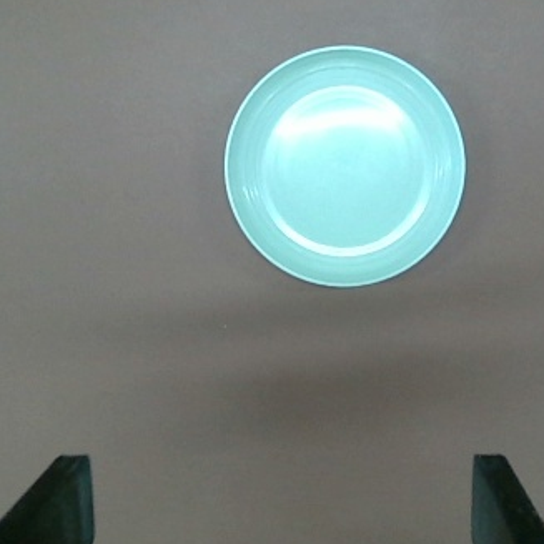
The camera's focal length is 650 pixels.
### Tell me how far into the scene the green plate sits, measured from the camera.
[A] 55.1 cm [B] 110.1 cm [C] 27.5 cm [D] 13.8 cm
[A] 55.1 cm

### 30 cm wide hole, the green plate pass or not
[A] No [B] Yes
[B] Yes

